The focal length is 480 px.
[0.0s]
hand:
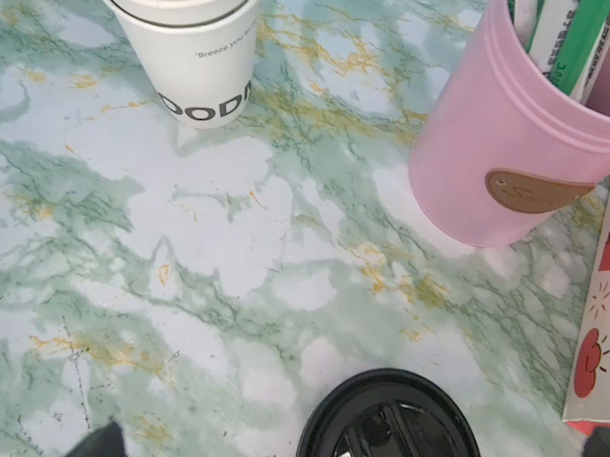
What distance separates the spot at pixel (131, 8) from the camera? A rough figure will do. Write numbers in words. Twenty centimetres.
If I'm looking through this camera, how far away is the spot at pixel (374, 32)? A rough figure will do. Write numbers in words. Thirty-eight centimetres.
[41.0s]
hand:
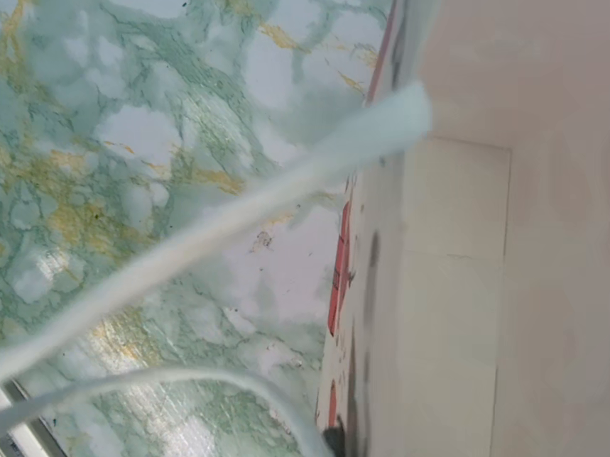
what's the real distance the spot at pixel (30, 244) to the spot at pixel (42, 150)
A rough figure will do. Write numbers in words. Five centimetres.
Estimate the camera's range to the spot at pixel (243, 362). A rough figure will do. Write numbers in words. Thirty-one centimetres.
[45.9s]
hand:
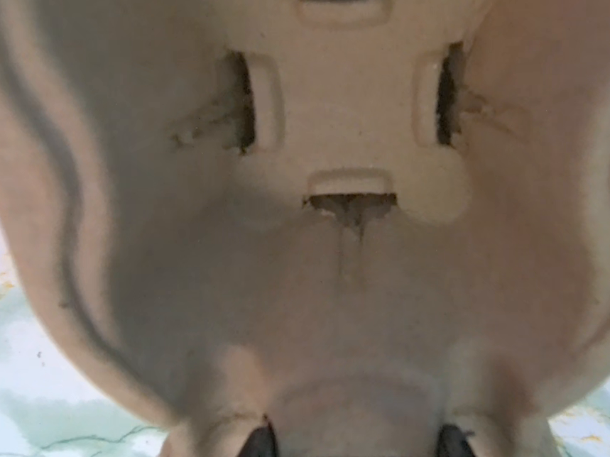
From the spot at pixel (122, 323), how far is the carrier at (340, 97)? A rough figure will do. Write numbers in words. Six centimetres.
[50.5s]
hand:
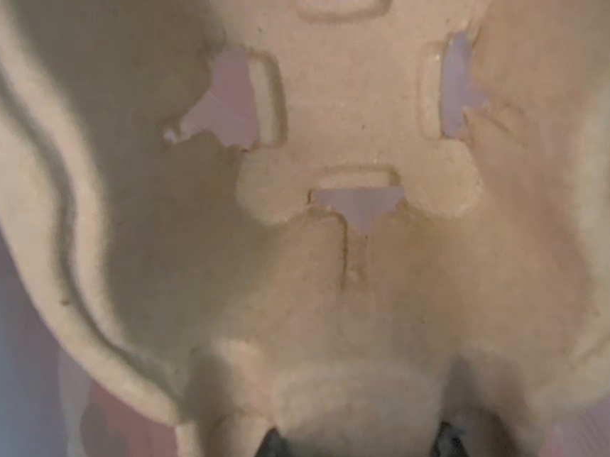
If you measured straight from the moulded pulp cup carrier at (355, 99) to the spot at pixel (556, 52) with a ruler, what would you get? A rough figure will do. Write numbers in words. Four centimetres.
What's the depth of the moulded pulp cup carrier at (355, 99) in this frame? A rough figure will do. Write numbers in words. Ten centimetres.
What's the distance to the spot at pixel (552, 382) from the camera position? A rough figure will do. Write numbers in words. Eight centimetres.
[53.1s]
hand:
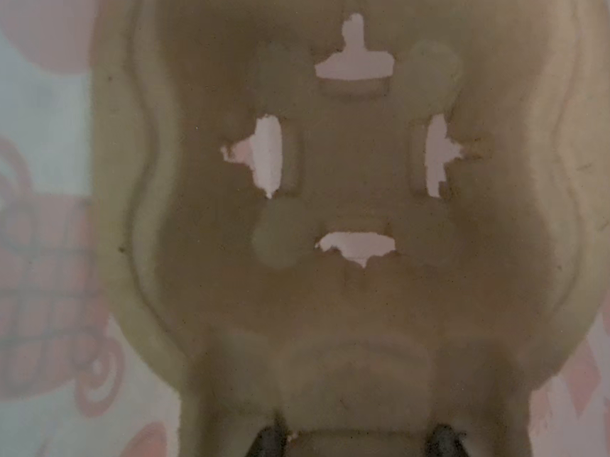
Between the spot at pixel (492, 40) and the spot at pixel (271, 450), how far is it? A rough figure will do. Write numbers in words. Nine centimetres.
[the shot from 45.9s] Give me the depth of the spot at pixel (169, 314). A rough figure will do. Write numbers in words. Ten centimetres.
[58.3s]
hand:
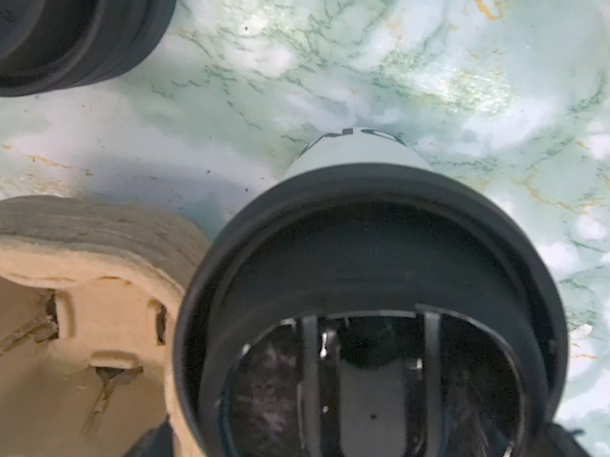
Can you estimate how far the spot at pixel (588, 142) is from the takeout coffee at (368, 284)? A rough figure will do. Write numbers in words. Sixteen centimetres.
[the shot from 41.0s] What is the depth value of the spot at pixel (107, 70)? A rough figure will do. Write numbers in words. Thirty-one centimetres.
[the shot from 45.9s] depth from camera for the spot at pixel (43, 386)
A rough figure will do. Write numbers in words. Twenty centimetres.
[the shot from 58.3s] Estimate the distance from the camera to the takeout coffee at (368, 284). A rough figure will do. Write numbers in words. Eight centimetres.
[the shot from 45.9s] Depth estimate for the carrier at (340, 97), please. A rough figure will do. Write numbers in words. Eleven centimetres.
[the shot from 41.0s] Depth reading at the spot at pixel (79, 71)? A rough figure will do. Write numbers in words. Thirty-one centimetres.
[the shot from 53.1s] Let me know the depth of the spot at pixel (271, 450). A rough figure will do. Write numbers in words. Nine centimetres.
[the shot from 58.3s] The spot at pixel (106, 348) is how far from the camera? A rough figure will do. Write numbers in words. Twenty-one centimetres.
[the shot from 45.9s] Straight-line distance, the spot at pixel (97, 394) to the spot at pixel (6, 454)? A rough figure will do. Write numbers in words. Five centimetres.
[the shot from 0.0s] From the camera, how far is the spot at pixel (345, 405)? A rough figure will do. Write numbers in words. Twenty-four centimetres.
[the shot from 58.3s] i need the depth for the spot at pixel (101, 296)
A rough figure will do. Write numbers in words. Twenty centimetres.
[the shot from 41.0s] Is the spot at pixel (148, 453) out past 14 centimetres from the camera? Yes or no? Yes.
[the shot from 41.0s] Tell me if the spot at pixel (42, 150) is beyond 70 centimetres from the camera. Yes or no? No.
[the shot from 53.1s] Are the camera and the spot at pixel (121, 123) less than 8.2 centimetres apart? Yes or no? No.
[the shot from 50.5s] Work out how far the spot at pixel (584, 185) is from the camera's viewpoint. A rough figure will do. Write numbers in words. Seven centimetres.
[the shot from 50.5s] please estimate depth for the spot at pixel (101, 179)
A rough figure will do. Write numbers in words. Seven centimetres.
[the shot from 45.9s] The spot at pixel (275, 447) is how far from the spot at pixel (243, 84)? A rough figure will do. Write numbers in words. Seven centimetres.
